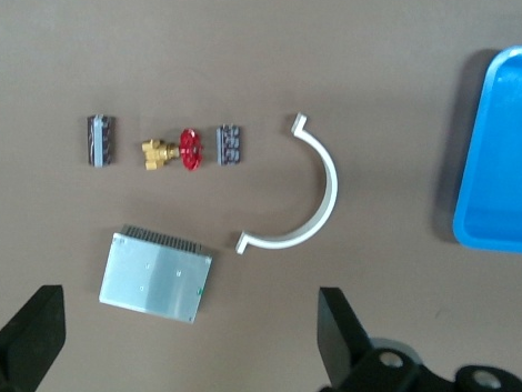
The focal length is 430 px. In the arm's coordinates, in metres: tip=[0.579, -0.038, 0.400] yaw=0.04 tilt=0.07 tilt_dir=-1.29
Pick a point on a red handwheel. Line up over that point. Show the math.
Red handwheel: at (190, 146)
Going straight down, the gripper lands at: (204, 146)
Offset right in the picture ≈ -0.017 m
Offset up in the picture ≈ 0.007 m
Picture right, in the arm's axes = (cos(yaw), sin(yaw)) = (cos(0.04), sin(0.04)) = (0.999, 0.040)
Picture up, in the arm's axes = (-sin(yaw), cos(yaw)) = (-0.040, 0.999)
Move = offset right × picture right + offset up × picture up = -0.017 × (0.999, 0.040) + 0.007 × (-0.040, 0.999) = (-0.017, 0.006) m
New position = tip + move = (0.579, -0.038) + (-0.017, 0.006) = (0.562, -0.032) m
Length of the move = √((-0.017)² + 0.006²) = 0.018 m
Lined up to begin with (within 0.02 m)? 0.018 < 0.02, so yes
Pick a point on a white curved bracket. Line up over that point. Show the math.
White curved bracket: at (307, 231)
Going straight down, the gripper lands at: (204, 146)
Offset right in the picture ≈ 0.132 m
Offset up in the picture ≈ -0.112 m
Picture right, in the arm's axes = (cos(yaw), sin(yaw)) = (cos(0.04), sin(0.04)) = (0.999, 0.040)
Picture up, in the arm's axes = (-sin(yaw), cos(yaw)) = (-0.040, 0.999)
Move = offset right × picture right + offset up × picture up = 0.132 × (0.999, 0.040) + (-0.112) × (-0.040, 0.999) = (0.136, -0.107) m
New position = tip + move = (0.579, -0.038) + (0.136, -0.107) = (0.715, -0.145) m
Length of the move = √(0.136² + (-0.107)²) = 0.173 m
Lined up to begin with (within 0.02 m)? 0.173 ≥ 0.02, so no
